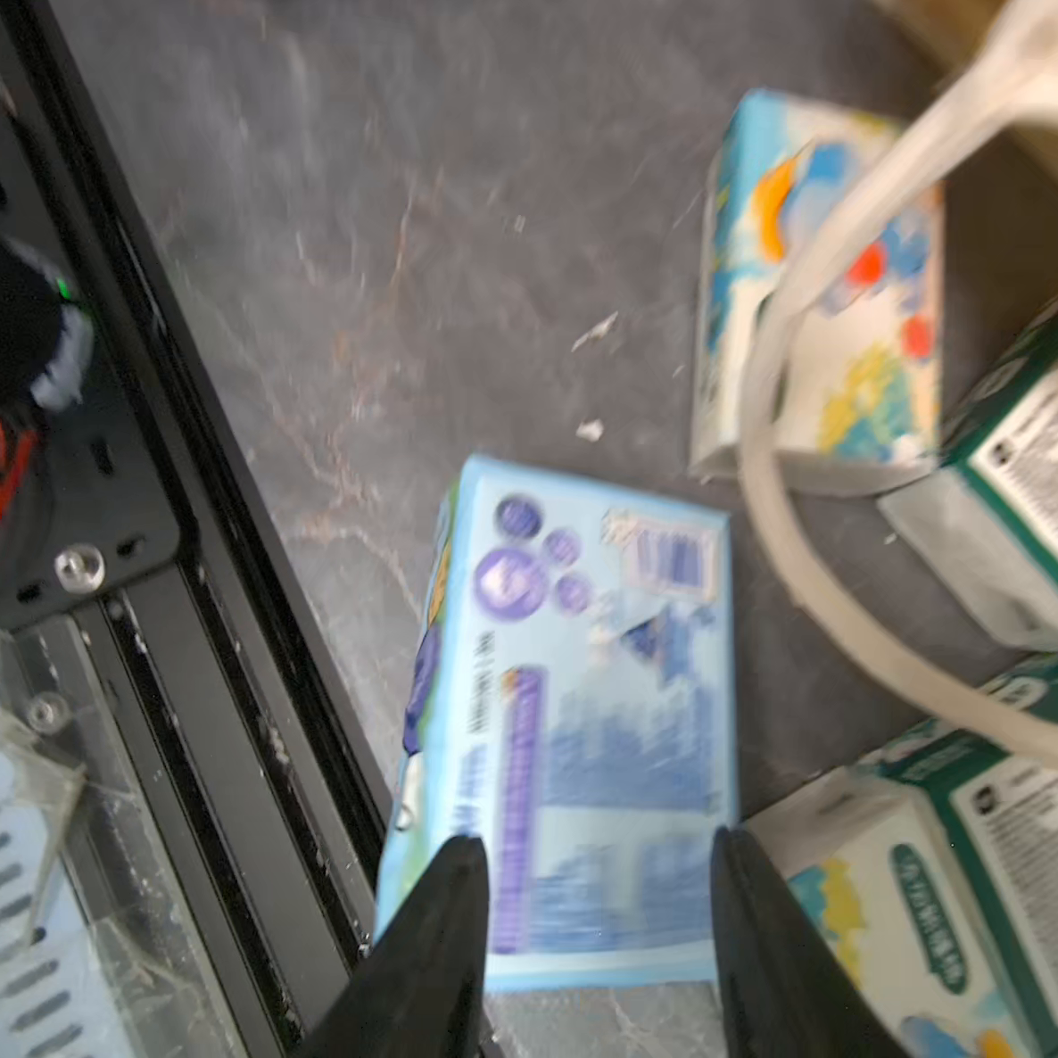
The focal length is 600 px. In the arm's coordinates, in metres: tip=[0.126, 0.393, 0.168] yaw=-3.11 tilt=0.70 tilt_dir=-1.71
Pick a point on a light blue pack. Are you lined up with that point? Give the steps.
Light blue pack: pixel (571, 706)
Spot straight below the gripper: (560, 769)
Error right in the image: about 0.004 m
Error up in the image: about 0.016 m
Image right, in the arm's axes = (cos(yaw), sin(yaw)) = (cos(-3.11), sin(-3.11)) = (-1.000, -0.032)
Image up, in the arm's axes = (-sin(yaw), cos(yaw)) = (0.032, -1.000)
Move = error right * image right + error up * image up = 0.004 * (-1.000, -0.032) + 0.016 * (0.032, -1.000) = (-0.003, -0.016) m
New position = tip + move = (0.126, 0.393) + (-0.003, -0.016) = (0.123, 0.377) m
Length of the move = sqrt((-0.003)^2 + (-0.016)^2) = 0.016 m
Lined up (within 0.02 m)? 0.016 < 0.02, so yes
